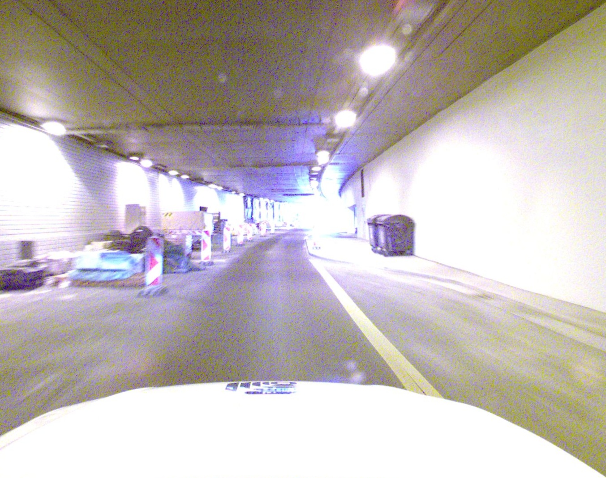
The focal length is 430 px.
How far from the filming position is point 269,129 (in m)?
14.0

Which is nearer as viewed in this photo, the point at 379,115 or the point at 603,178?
the point at 603,178

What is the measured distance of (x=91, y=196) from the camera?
50.7 feet

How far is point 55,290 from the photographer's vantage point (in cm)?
901

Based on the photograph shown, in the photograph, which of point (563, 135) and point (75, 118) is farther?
point (75, 118)

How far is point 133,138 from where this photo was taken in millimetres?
14758

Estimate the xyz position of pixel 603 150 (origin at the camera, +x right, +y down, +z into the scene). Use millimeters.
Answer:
(4196, -1267, 6658)

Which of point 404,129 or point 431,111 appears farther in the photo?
point 404,129

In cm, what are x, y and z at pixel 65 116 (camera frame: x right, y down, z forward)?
(-666, -338, 1123)

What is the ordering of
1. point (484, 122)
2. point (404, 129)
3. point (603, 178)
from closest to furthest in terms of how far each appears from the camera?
point (603, 178), point (484, 122), point (404, 129)

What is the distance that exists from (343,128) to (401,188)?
4.23m

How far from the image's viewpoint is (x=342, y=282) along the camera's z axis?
34.4 ft

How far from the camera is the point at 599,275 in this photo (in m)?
6.90

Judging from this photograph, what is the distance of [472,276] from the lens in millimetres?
10565

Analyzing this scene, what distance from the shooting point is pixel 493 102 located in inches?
378

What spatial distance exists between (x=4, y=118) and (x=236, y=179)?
21395mm

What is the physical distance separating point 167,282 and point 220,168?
49.9ft

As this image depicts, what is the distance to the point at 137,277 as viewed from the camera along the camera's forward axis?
10057mm

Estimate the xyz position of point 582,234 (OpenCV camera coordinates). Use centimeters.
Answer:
(420, -10, 722)

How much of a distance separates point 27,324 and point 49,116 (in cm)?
745

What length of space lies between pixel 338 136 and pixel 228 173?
13389mm

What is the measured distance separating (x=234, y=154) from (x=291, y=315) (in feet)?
45.4

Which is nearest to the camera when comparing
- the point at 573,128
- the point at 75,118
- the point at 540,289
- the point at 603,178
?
the point at 603,178
